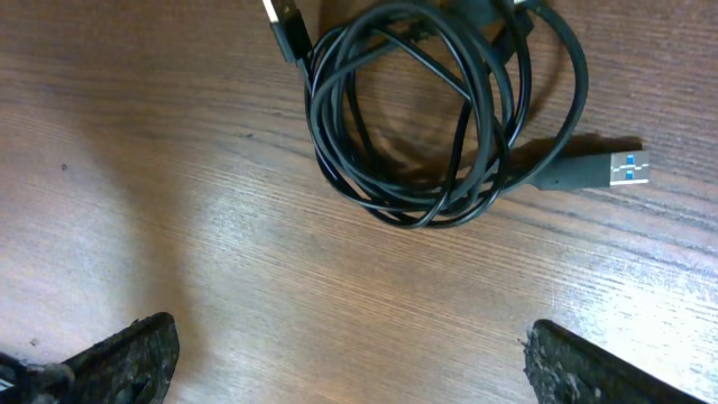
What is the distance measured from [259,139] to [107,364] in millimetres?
136

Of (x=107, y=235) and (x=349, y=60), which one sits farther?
(x=107, y=235)

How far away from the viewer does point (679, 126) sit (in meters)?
0.130

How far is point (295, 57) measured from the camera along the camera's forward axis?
5.77 inches

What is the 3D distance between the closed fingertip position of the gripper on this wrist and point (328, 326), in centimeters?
14.3

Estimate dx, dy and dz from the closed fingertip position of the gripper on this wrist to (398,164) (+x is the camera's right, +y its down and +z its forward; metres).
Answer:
(0.020, -0.052, 0.076)

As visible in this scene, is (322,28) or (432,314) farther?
(432,314)

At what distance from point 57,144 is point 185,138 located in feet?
0.359

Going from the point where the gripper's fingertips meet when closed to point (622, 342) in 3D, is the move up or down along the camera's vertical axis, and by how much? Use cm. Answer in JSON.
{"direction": "down", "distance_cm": 3.2}

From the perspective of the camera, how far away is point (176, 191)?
0.224m

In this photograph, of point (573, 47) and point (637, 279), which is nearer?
point (573, 47)

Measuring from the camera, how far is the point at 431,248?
0.603 feet

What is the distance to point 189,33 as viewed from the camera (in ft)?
0.581

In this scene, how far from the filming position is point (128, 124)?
0.214 meters

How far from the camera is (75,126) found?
229mm

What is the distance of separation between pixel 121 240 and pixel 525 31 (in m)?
0.280

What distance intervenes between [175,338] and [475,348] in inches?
6.36

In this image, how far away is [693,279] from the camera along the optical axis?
150mm

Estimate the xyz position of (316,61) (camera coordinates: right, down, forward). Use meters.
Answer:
(-0.017, -0.060, 0.155)

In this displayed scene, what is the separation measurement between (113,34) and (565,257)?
25.2 cm

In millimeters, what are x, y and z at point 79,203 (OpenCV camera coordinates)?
(-199, 2, 260)

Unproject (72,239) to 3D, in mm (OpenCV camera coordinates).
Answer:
(-220, 30, 280)

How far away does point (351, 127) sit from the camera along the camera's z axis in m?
0.170

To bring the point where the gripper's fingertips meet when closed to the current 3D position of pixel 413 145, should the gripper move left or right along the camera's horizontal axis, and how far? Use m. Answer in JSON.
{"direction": "right", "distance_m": 0.026}

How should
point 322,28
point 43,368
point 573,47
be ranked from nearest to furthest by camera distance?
point 573,47 < point 322,28 < point 43,368

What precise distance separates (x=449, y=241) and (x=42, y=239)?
1.061 ft

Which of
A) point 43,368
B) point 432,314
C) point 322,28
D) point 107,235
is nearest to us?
point 322,28
